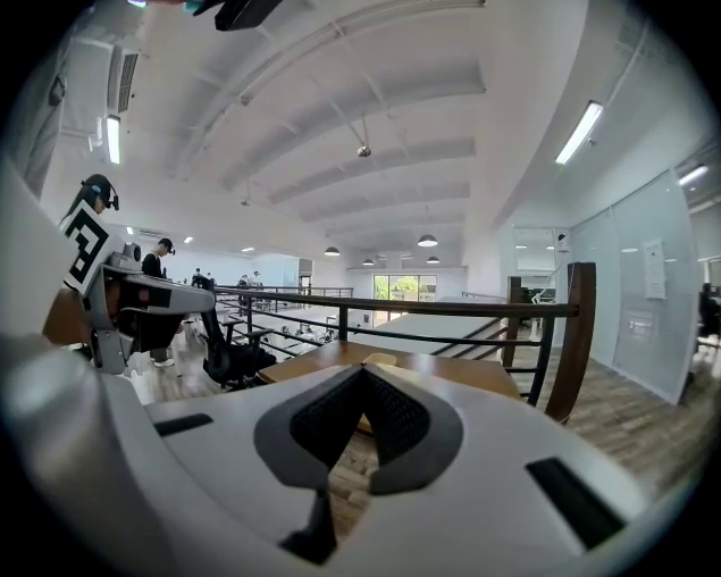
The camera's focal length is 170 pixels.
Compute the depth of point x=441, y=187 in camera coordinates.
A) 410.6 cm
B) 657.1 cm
A) 410.6 cm
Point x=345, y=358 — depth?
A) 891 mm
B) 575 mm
A) 891 mm
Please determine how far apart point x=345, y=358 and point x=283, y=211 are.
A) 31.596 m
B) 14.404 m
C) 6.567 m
C) 6.567 m
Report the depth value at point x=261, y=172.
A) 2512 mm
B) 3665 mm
B) 3665 mm
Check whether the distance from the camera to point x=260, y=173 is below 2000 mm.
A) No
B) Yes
A) No
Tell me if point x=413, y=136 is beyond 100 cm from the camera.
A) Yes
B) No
A) Yes
